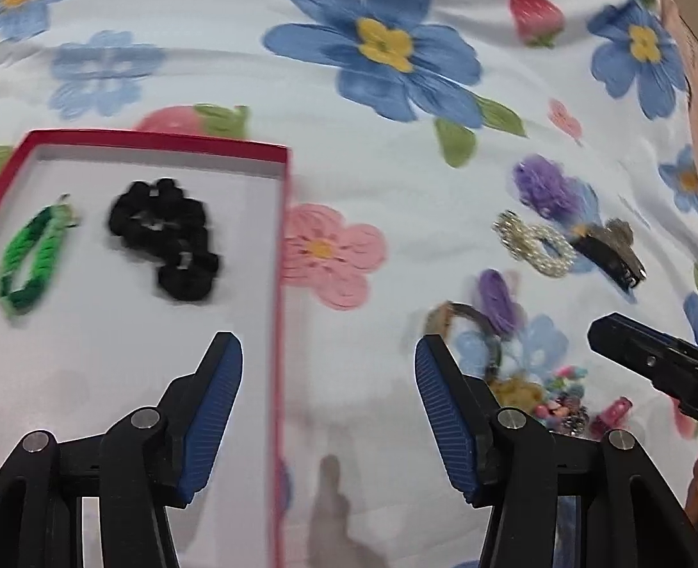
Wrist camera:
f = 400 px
Of the spot at (538, 30) and the spot at (560, 462), the one farther from the camera is the spot at (538, 30).
Along the camera's viewing axis, the spot at (81, 36) is 25.2cm out.
The distance from the camera to the spot at (35, 23) is 22.6cm.
